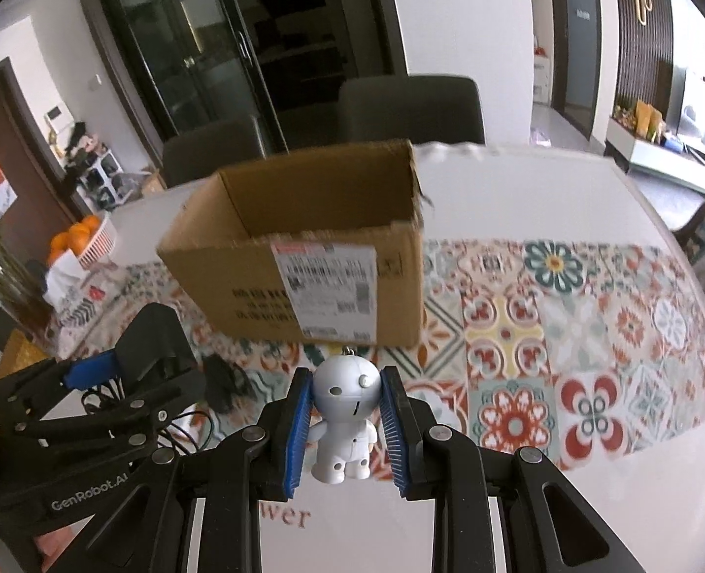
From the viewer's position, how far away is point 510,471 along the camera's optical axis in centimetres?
6.0

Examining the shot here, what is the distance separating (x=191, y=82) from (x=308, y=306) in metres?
1.762

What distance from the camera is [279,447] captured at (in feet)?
0.232

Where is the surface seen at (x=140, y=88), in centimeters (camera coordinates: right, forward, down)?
(-126.2, 119.9, -121.4)

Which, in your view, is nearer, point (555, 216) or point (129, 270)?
point (555, 216)

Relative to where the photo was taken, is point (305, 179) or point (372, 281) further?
point (305, 179)

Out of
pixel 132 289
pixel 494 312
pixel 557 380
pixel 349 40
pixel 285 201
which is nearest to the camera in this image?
pixel 557 380

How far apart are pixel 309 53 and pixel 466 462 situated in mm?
3473

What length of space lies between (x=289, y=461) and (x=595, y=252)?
462 mm

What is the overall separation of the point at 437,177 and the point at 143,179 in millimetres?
1862

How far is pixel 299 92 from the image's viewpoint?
281.6 cm

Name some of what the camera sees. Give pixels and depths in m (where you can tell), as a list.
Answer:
- colourful tiled runner (587, 353): 0.253 m
- white table (514, 191): 0.440 m
- keychain (348, 357)

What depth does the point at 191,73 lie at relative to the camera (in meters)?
1.201

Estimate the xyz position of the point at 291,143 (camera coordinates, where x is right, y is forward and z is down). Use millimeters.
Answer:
(-537, 2466, -1285)

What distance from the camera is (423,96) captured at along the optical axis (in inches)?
25.33

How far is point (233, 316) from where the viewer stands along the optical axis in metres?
0.301

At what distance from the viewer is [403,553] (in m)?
0.180

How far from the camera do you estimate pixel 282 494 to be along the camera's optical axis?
0.059 metres
